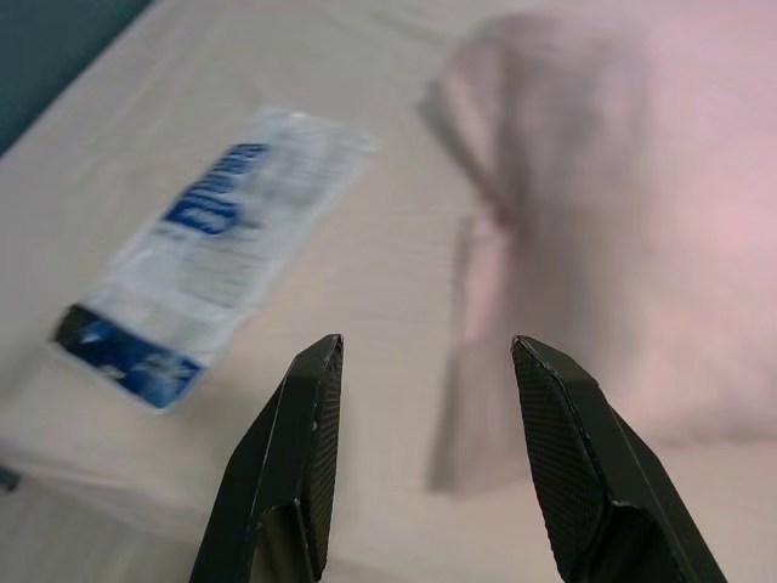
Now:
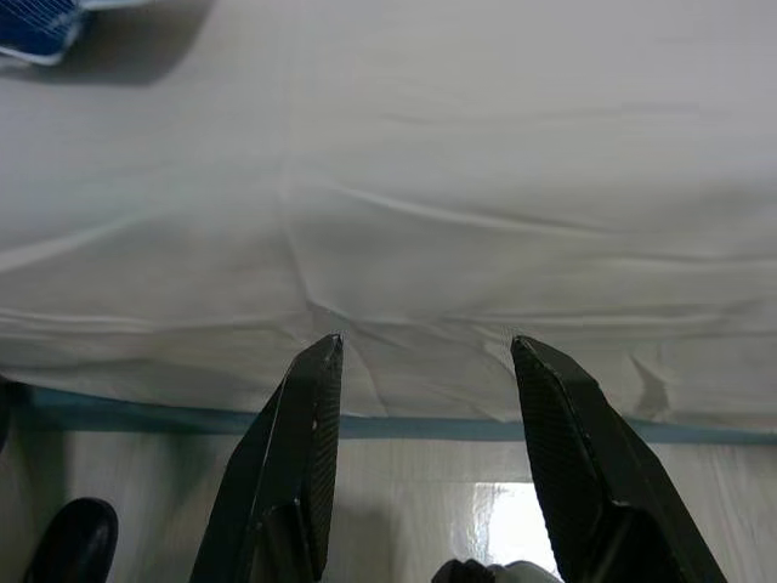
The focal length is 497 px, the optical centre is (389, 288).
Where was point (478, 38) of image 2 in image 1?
hidden
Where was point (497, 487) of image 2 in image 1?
out of view
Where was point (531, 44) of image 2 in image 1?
hidden
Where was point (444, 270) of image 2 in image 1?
hidden
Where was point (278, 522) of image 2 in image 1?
on the gripper
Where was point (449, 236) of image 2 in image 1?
hidden
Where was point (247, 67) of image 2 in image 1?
[203, 419]
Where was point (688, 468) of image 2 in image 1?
out of view
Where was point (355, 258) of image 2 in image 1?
hidden
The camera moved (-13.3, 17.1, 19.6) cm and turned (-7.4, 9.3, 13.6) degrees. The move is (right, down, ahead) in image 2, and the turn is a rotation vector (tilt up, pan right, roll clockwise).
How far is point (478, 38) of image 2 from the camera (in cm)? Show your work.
Match in image 1: hidden, so can't triangulate
Depth by eye ≈ 17.2 cm
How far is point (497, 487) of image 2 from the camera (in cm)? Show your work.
Match in image 1: out of view, so can't triangulate
Depth by eye ≈ 54.0 cm
